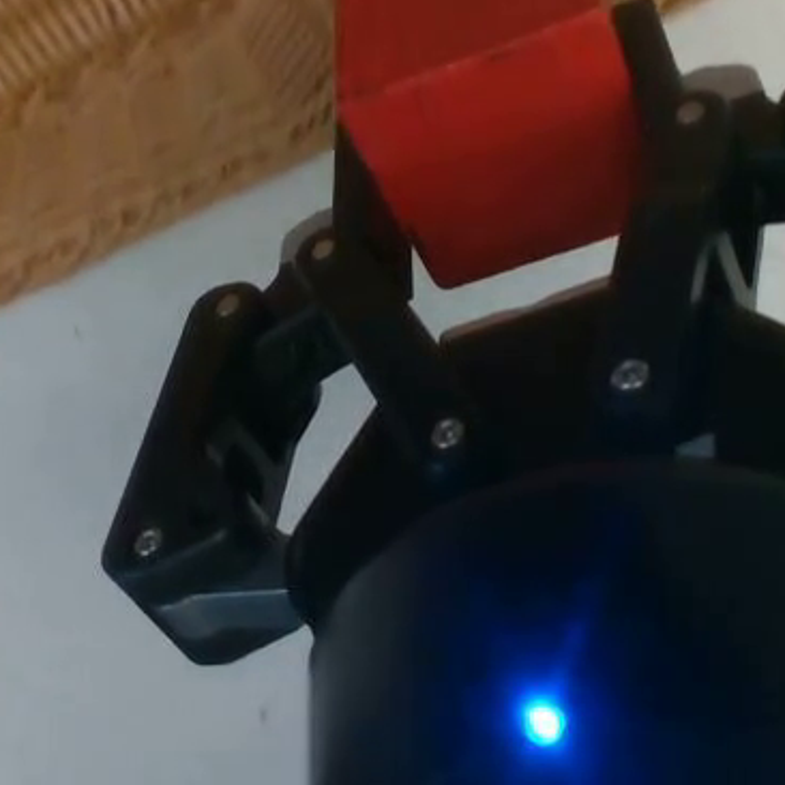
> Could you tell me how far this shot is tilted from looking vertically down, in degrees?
42 degrees.
